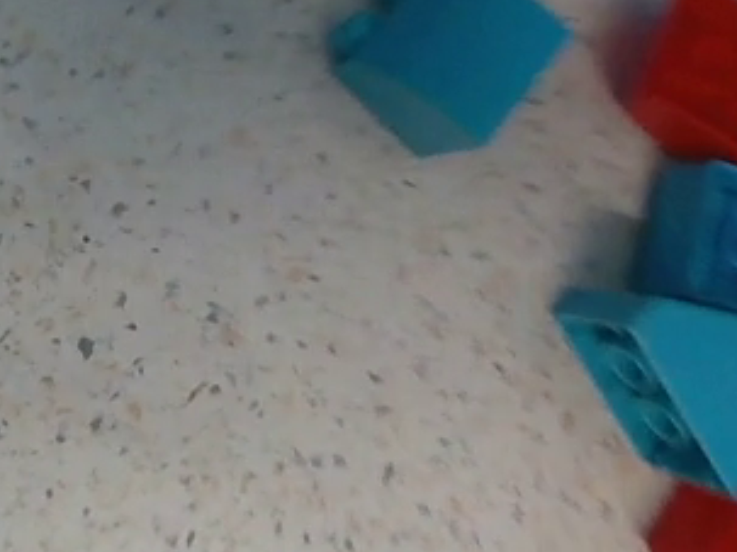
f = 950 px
Give me the range from the camera to the small light blue sloped brick located at (x=446, y=54). A rough figure will do.
Answer:
approximately 0.19 m
Which one is closer to the lens, the surface at (x=266, y=117) or the surface at (x=609, y=117), in this image?
Answer:
the surface at (x=266, y=117)
i need the depth for the surface at (x=546, y=117)
A rough figure will do.
Answer:
approximately 0.23 m
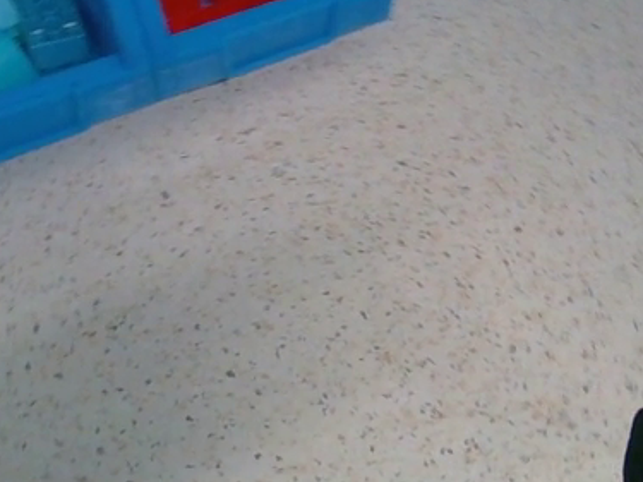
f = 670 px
Give me the range from the camera to the bin located at (x=246, y=47). A rough figure will do.
Answer:
approximately 0.36 m
i need the depth for the surface at (x=288, y=165)
A rough figure will do.
Answer:
approximately 0.38 m
